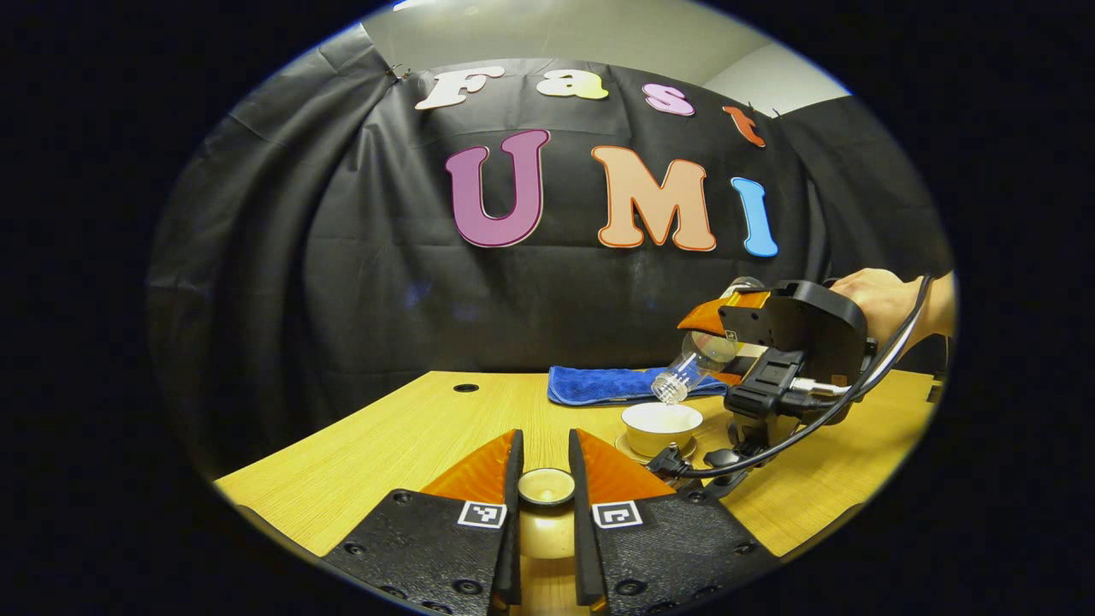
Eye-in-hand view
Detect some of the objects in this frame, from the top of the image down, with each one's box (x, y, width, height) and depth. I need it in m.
- purple letter: [446, 130, 104, 117]; 0.591 m
- orange letter: [592, 146, 124, 106]; 0.554 m
- blue letter: [731, 177, 47, 81]; 0.585 m
- blue towel: [548, 366, 181, 40]; 0.440 m
- white bowl: [622, 402, 82, 55]; 0.224 m

